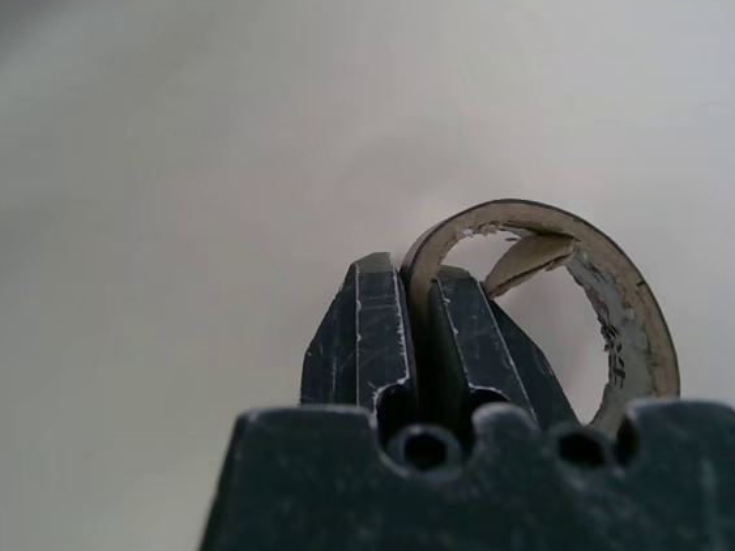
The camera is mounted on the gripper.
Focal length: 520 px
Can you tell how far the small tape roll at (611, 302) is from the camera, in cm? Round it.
~10 centimeters
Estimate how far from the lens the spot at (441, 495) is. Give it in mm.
~52 millimeters
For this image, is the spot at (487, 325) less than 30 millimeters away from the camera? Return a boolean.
False
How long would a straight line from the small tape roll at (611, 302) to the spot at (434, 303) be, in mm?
~35 millimeters
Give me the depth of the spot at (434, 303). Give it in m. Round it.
~0.09 meters
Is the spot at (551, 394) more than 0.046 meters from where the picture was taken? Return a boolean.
True
